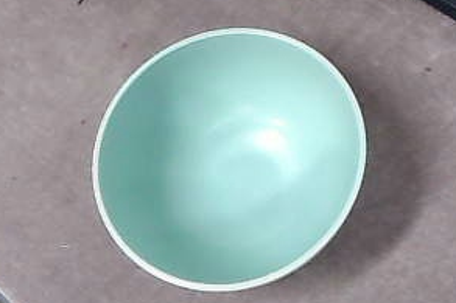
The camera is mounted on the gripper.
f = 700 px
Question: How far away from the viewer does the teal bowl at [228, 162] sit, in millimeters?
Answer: Approximately 361 millimeters.

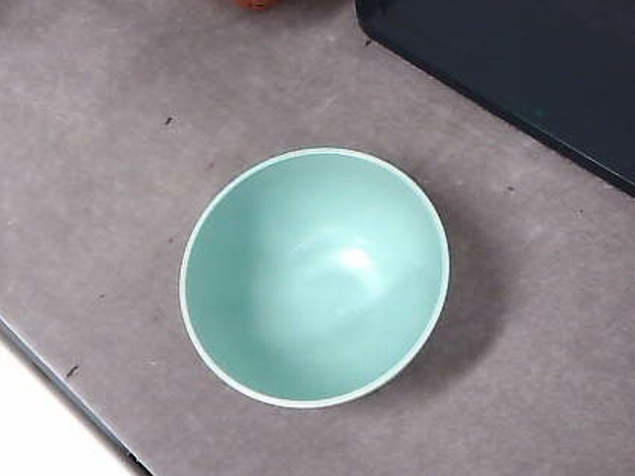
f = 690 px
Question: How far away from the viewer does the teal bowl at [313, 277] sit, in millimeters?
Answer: Approximately 362 millimeters.

